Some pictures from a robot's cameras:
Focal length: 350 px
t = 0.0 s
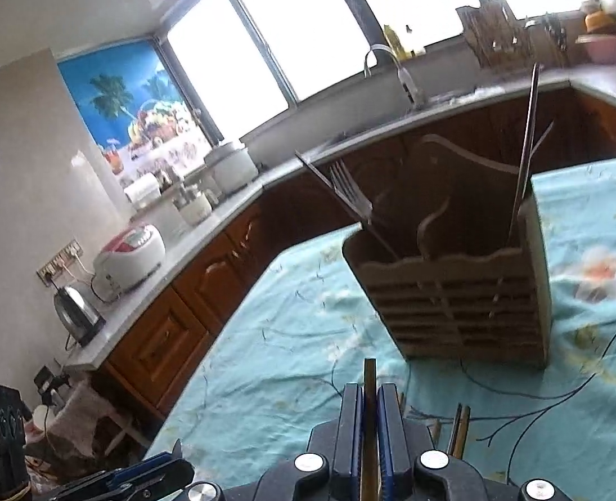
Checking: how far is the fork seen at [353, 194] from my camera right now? 302 millimeters
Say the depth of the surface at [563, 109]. 940 millimeters
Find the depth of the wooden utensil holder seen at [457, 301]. 236 millimeters
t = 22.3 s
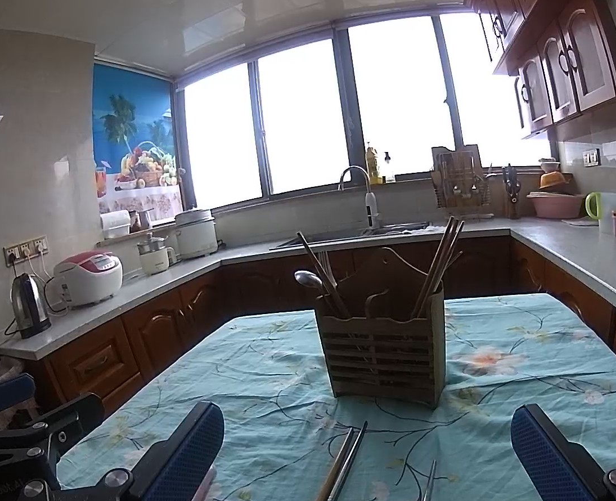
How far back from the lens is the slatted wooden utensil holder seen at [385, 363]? 382 millimeters
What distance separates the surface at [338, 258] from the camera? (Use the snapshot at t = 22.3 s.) 1581 millimeters
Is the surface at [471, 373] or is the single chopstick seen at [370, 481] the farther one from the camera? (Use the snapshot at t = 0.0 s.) The surface at [471, 373]
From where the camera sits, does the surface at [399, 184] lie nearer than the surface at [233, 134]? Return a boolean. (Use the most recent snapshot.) True
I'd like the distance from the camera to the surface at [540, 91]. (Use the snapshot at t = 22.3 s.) 1228 millimeters
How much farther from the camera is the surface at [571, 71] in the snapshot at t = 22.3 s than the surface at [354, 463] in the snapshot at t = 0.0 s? 803 millimeters
